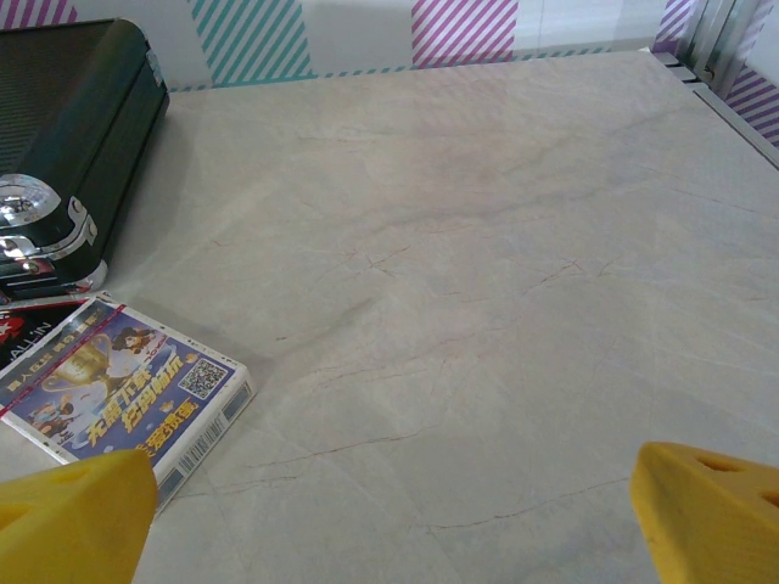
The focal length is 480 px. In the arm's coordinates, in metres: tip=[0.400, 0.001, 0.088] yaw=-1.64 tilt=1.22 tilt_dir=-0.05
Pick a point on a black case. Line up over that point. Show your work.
Black case: pixel (82, 88)
Going straight down, the gripper lands at: (402, 577)
Error right in the picture ≈ -0.160 m
Error up in the picture ≈ 0.209 m
Picture right, in the arm's axes = (cos(yaw), sin(yaw)) = (cos(-1.64), sin(-1.64)) = (-0.069, -0.998)
Picture up, in the arm's axes = (-sin(yaw), cos(yaw)) = (0.998, -0.069)
Move = error right × picture right + error up × picture up = -0.160 × (-0.069, -0.998) + 0.209 × (0.998, -0.069) = (0.220, 0.145) m
Goal = tip + move = (0.400, 0.001) + (0.220, 0.145) = (0.620, 0.146) m
Length of the move = √(0.220² + 0.145²) = 0.263 m
Lined up before the move (within 0.02 m)? 0.263 ≥ 0.02, so no
